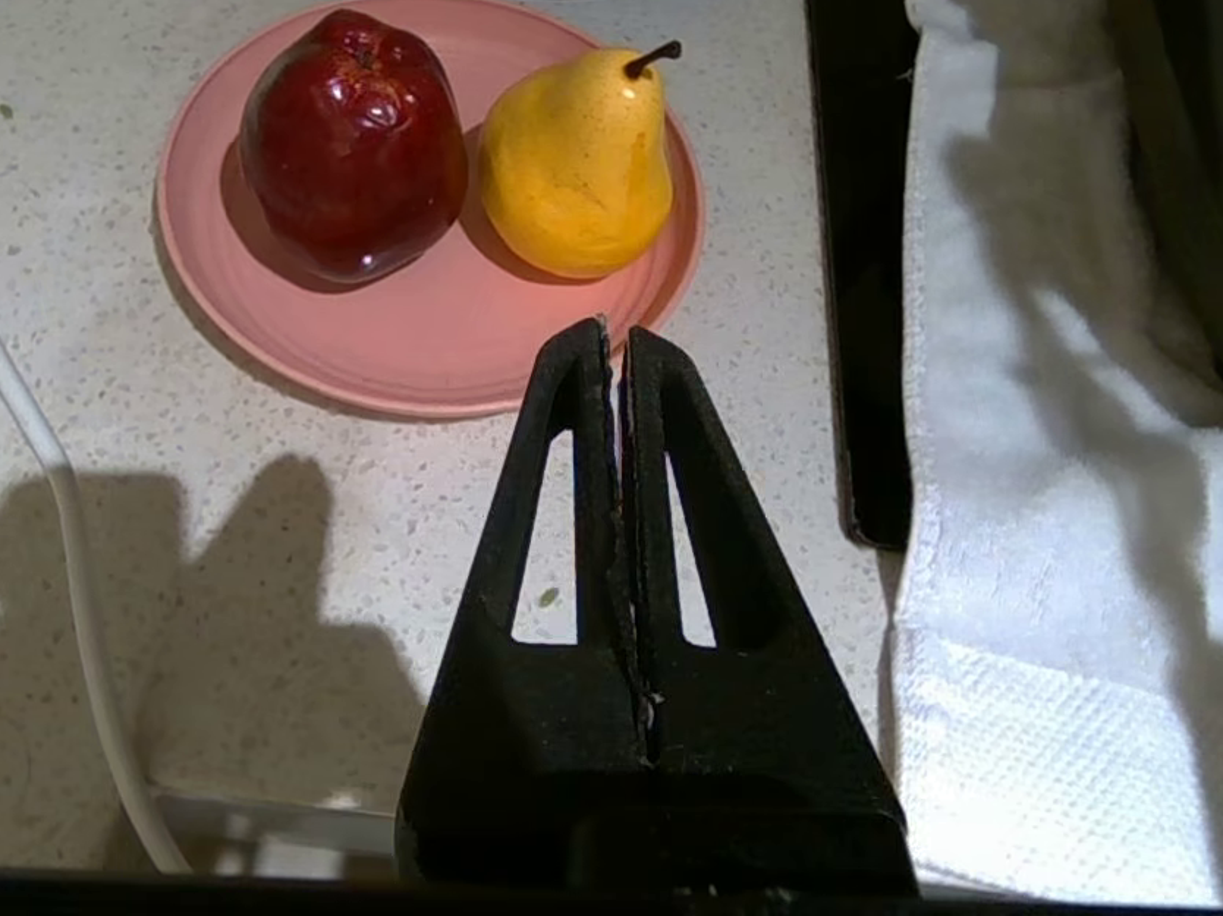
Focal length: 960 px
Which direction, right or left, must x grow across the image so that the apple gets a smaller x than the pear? right
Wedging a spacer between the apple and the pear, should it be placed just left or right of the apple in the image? right
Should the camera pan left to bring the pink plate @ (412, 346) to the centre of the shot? yes
